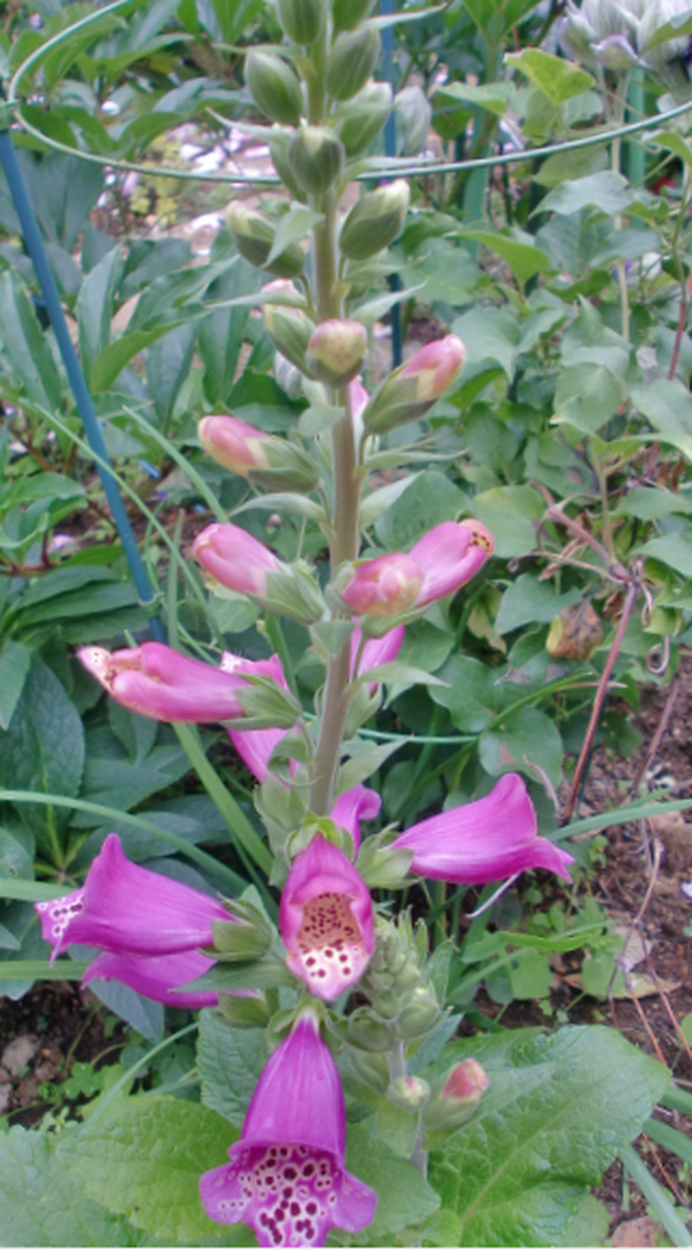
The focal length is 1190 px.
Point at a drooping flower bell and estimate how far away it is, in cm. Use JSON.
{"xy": [292, 1154], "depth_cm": 29.7}
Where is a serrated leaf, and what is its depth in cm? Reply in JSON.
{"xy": [542, 1130], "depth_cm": 36.0}
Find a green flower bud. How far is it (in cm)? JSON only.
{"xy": [287, 328], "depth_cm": 27.1}
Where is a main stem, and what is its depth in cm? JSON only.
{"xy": [341, 464], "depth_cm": 27.8}
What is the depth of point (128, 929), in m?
0.315
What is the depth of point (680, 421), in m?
0.447
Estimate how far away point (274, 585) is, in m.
0.293
